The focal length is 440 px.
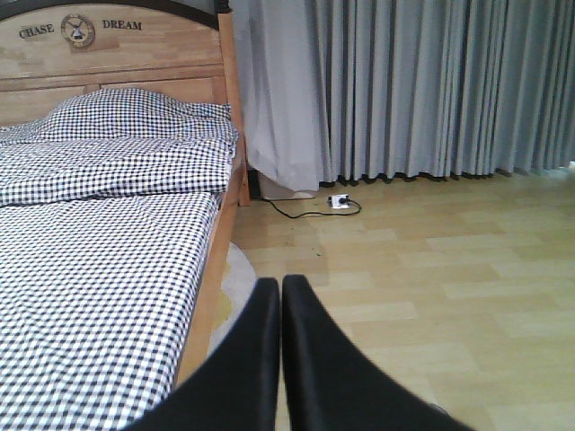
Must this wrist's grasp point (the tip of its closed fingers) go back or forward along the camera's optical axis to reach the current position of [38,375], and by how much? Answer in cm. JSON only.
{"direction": "forward", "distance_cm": 61.2}

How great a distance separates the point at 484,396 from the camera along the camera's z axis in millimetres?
1173

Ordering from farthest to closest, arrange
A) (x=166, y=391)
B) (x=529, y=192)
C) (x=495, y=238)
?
(x=529, y=192), (x=495, y=238), (x=166, y=391)

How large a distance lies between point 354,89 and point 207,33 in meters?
0.839

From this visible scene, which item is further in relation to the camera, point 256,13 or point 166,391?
point 256,13

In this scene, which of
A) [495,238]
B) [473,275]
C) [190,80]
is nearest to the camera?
[473,275]

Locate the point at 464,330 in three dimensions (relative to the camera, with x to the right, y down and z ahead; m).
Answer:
(0.578, 0.423, 1.407)

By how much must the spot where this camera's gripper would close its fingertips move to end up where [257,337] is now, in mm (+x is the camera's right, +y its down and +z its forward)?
(-4, -3, -34)

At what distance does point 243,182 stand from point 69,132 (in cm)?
89.0

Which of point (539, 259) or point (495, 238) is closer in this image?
point (539, 259)

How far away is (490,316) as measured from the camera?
1.463 metres

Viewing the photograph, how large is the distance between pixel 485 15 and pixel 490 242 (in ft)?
4.010

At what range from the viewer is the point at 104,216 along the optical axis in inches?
51.53

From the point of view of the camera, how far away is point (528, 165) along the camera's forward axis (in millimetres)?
2643

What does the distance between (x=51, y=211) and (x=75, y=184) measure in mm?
117

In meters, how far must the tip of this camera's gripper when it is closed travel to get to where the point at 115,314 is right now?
0.842

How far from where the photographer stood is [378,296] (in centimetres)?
166.3

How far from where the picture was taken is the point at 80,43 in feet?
7.153

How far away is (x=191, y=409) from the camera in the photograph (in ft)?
0.210

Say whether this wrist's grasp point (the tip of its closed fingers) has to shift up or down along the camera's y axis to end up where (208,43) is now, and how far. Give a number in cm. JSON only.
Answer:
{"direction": "up", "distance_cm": 77.2}

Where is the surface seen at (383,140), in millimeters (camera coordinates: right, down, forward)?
(613, -322, 2621)

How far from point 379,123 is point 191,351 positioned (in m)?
1.933

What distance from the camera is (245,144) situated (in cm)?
240.9

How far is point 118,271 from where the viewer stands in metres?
1.022

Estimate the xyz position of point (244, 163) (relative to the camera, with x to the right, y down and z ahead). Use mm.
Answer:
(-182, -171, 2408)

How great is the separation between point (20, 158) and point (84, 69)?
76.3 centimetres

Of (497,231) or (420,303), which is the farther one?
(497,231)
